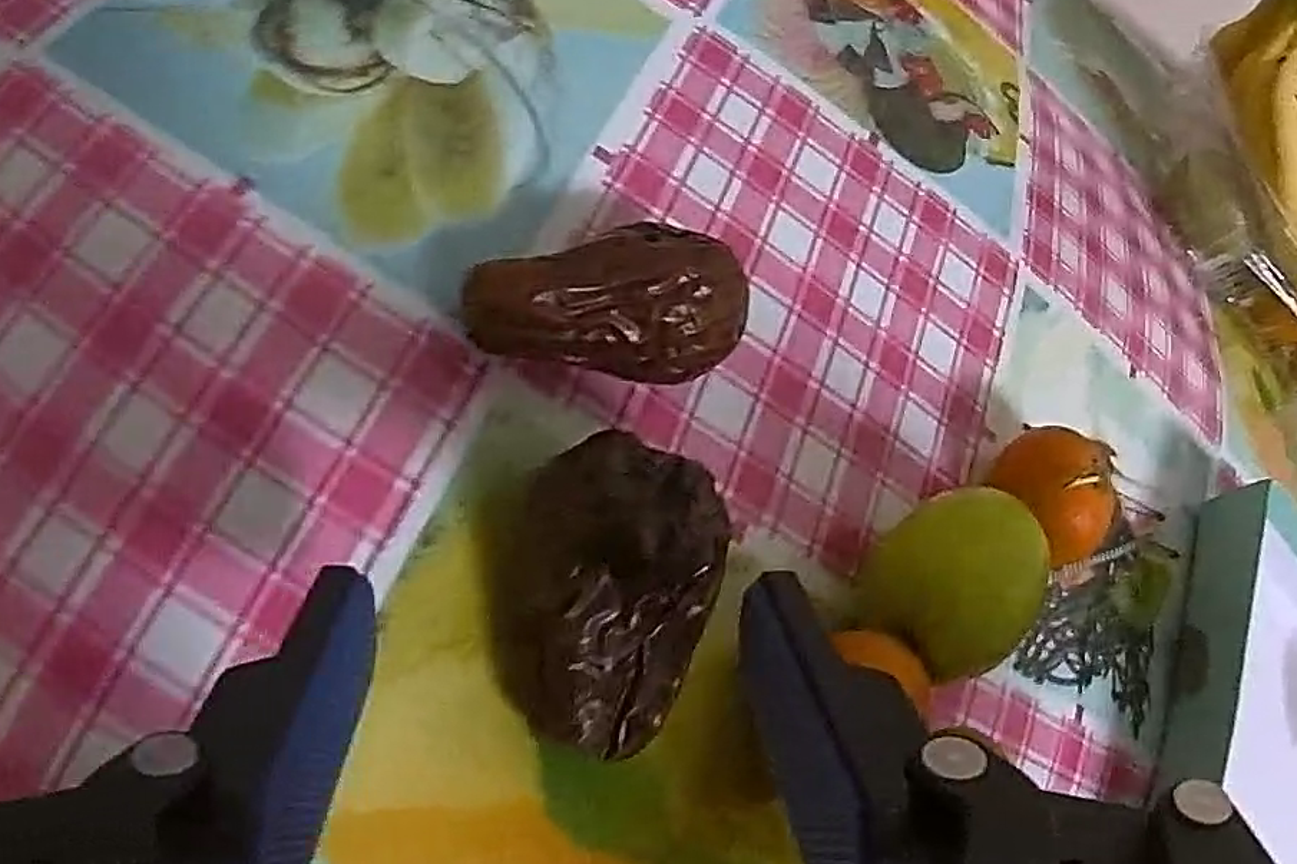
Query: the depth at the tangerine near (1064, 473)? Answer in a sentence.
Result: The camera's distance to the tangerine near (1064, 473) comes out to 0.184 metres.
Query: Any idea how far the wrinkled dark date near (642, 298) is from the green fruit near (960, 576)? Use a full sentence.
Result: The Euclidean distance from the wrinkled dark date near (642, 298) to the green fruit near (960, 576) measures 0.083 metres.
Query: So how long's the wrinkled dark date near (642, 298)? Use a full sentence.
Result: The longest side of the wrinkled dark date near (642, 298) is approximately 0.052 metres.
